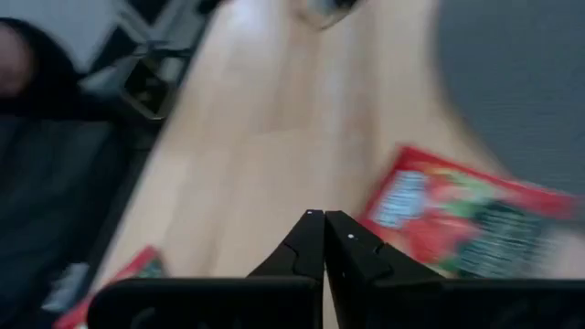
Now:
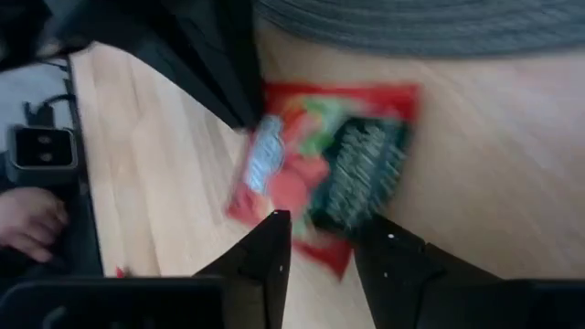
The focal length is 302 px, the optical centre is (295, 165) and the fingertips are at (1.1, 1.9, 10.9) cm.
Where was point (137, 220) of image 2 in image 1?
[205, 217]
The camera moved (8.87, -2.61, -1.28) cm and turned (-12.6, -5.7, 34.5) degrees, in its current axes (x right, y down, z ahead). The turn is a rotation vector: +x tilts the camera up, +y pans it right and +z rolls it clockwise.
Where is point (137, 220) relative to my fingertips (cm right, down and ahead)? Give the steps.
Same point in image 1: (205, 217)
Lens distortion: small
Corrected for the turn = (205, 217) rotated by (12.6, 5.7, -34.5) degrees = (261, 185)
Disparity in x = 261 − 137 = 124 px
Pixels from centre = 261 − 295 = -34 px
Depth = (focal length × move right − pixels from centre × move ahead) ÷ disparity = (302 × 8.87 − (-34) × (-1.28)) ÷ 124 = (2678.74 − 43.52) ÷ 124 = 2635.22 ÷ 124 = 21.3 cm
Right of the camera = (x − centre x) × depth ÷ focal length = (137 − 295) × 21.3 ÷ 302 = -11.1 cm
Down from the camera = (y − centre y) × depth ÷ focal length = (220 − 165) × 21.3 ÷ 302 = 3.9 cm
From the fingertips = (right, down, depth) − fingertips = (-11.1, 3.9, 21.3) − (1.1, 1.9, 10.9) = (-12.2, 2.0, 10.4) cm
Between the fingers? no
